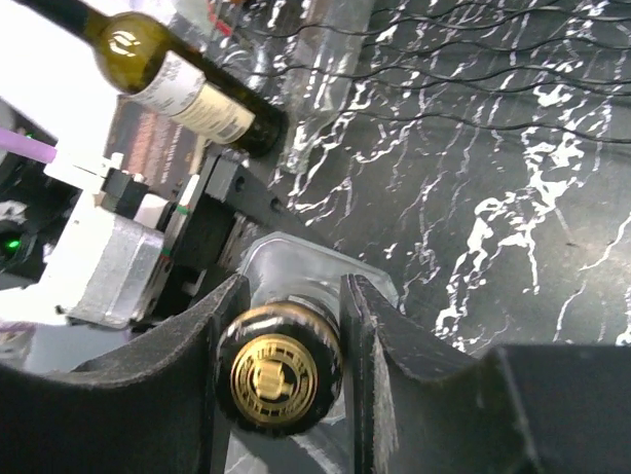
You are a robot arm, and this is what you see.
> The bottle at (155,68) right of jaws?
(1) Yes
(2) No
2
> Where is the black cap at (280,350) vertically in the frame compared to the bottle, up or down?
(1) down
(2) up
1
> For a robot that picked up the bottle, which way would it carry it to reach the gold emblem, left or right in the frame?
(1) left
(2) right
2
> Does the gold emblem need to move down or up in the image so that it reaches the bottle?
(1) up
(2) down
1
